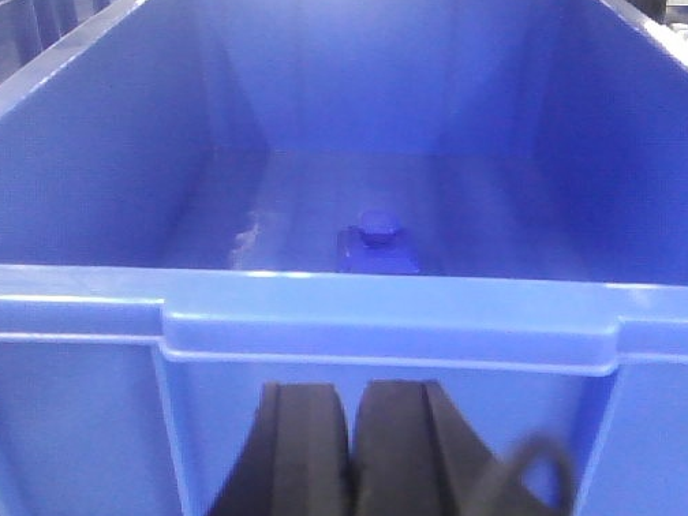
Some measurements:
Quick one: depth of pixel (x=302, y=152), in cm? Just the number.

63.2

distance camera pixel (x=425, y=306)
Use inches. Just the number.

7.1

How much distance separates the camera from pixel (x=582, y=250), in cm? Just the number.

48.4

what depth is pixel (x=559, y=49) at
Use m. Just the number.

0.565

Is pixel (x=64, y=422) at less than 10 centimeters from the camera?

no

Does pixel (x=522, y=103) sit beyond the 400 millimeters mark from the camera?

yes

